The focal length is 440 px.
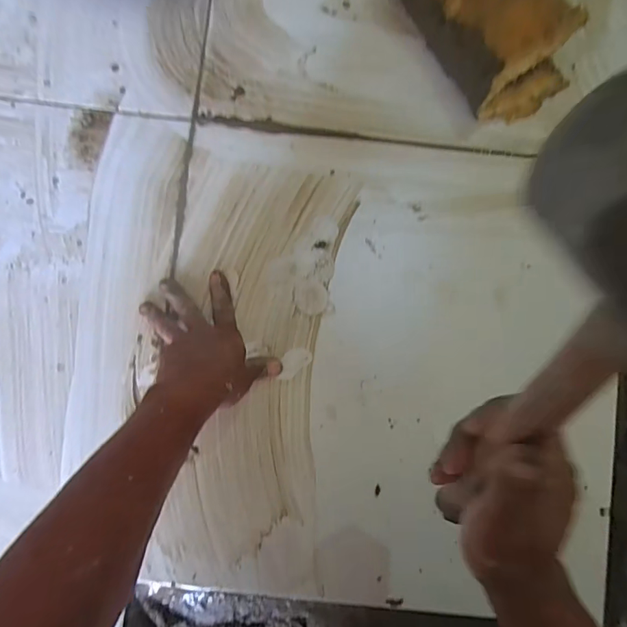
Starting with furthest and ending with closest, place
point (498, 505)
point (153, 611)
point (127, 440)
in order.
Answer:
point (153, 611) → point (127, 440) → point (498, 505)

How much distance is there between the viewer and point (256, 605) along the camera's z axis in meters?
0.491

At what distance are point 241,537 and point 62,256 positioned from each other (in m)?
0.360

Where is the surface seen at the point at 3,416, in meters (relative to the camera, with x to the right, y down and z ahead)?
(-0.326, 0.108, 0.505)

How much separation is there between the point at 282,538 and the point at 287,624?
102 millimetres

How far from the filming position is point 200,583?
18.89 inches

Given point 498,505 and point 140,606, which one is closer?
point 498,505

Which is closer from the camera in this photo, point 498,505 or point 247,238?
point 498,505

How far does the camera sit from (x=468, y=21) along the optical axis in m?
0.436

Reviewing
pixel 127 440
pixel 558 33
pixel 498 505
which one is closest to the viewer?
pixel 498 505

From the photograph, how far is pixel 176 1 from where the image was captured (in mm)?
518

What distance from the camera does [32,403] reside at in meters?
0.504

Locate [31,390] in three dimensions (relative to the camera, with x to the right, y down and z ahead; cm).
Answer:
(-29.8, 8.1, 50.4)

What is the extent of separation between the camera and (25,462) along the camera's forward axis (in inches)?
19.76

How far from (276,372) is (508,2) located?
44.7 cm

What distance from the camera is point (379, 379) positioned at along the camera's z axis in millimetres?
477

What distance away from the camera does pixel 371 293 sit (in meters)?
0.484

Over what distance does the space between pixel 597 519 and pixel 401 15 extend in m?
0.601

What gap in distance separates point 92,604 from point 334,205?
1.283 feet

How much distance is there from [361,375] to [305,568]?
208 mm

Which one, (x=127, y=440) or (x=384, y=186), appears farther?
(x=384, y=186)

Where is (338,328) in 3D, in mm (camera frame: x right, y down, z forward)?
(30, 16, 485)

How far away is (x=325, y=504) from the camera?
0.473 meters
